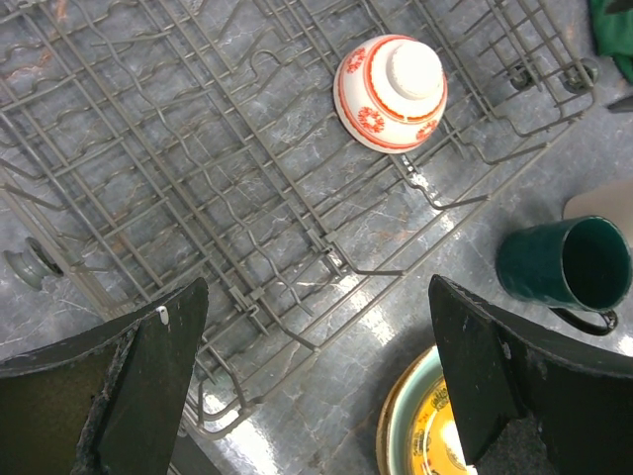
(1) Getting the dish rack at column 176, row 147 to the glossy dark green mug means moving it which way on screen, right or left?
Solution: right
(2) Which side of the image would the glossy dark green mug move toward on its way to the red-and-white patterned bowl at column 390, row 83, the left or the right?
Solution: left
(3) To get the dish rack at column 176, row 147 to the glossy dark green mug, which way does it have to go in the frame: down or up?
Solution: down
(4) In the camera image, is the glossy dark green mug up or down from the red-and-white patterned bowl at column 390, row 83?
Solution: down
